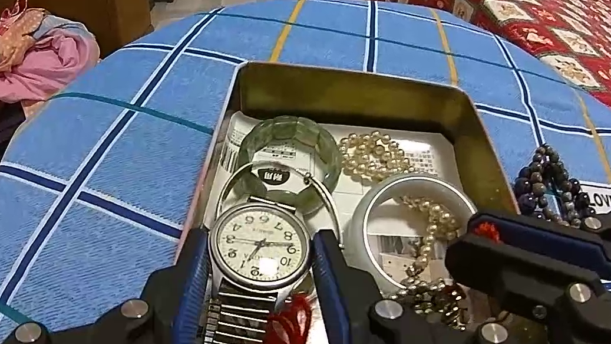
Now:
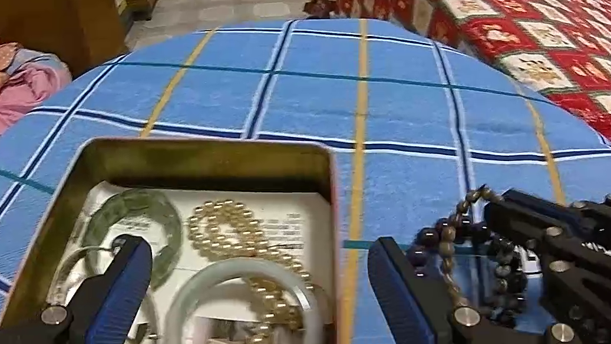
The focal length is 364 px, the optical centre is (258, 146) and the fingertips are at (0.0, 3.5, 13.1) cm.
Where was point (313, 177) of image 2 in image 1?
[439, 119]
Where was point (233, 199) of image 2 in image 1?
[375, 132]
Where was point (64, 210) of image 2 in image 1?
[222, 126]
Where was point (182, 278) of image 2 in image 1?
[342, 199]
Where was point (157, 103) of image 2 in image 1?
[272, 50]
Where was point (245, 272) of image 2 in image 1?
[413, 187]
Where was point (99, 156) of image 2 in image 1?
[248, 81]
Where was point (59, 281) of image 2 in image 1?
[221, 199]
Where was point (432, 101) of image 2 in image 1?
[503, 78]
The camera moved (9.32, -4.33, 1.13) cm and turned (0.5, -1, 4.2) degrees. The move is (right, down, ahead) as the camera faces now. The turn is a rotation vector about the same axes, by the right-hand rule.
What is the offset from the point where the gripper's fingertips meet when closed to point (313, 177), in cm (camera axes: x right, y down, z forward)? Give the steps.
In image 1: (439, 119)
Lens distortion: too large to triangulate
Depth by eye ~ 20.8 cm
Right of the camera = (x - centre x) * depth / focal length = (313 - 258) * 20.8 / 364 = 3.1 cm
Down from the camera = (y - centre y) * depth / focal length = (177 - 146) * 20.8 / 364 = 1.8 cm
From the fingertips = (right, down, depth) - fingertips = (3.1, 1.8, 20.8) - (0.0, 3.5, 13.1) = (3.1, -1.7, 7.7) cm
Between the fingers? no
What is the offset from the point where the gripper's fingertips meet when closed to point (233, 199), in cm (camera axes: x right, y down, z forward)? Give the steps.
In image 1: (375, 132)
Lens distortion: small
Corrected for the turn = (375, 132) rotated by (-0.5, 1, -4.2) degrees = (381, 126)
Disparity in x = 381 - 233 = 148 px
Pixels from centre = 381 - 258 = 123 px
Depth = (focal length * move right - pixels from centre * move ahead) / disparity = (364 * 9.32 - 123 * 1.13) / 148 = (3392.48 - 138.99) / 148 = 3253.49 / 148 = 22.0 cm
Right of the camera = (x - centre x) * depth / focal length = (233 - 258) * 22.0 / 364 = -1.5 cm
Down from the camera = (y - centre y) * depth / focal length = (199 - 146) * 22.0 / 364 = 3.2 cm
From the fingertips = (right, down, depth) - fingertips = (-1.5, 3.2, 22.0) - (0.0, 3.5, 13.1) = (-1.5, -0.3, 8.9) cm
Between the fingers? no
